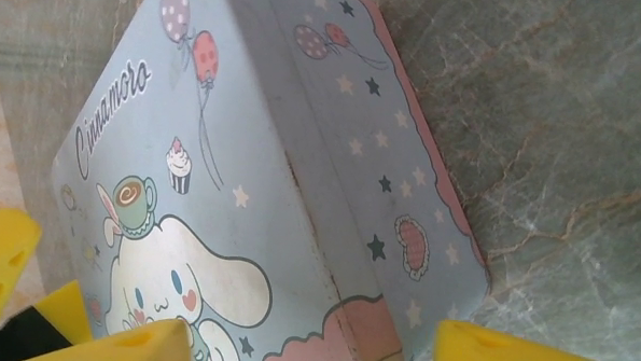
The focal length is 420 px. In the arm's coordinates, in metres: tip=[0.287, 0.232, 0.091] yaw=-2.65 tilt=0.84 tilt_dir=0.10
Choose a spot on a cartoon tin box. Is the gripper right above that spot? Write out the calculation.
Cartoon tin box: at (253, 184)
Spot straight below the gripper: (314, 338)
Gap right in the picture ≈ -0.020 m
Gap up in the picture ≈ 0.032 m
Picture right, in the arm's axes = (cos(yaw), sin(yaw)) = (cos(-2.65), sin(-2.65)) = (-0.882, -0.472)
Picture up, in the arm's axes = (-sin(yaw), cos(yaw)) = (0.472, -0.882)
Move = gap right * picture right + gap up * picture up = -0.020 * (-0.882, -0.472) + 0.032 * (0.472, -0.882) = (0.033, -0.019) m
Goal = tip + move = (0.287, 0.232) + (0.033, -0.019) = (0.320, 0.213) m
Distance to move = sqrt(0.033^2 + (-0.019)^2) = 0.038 m
Lined up (within 0.02 m)? 0.038 >= 0.02, so no
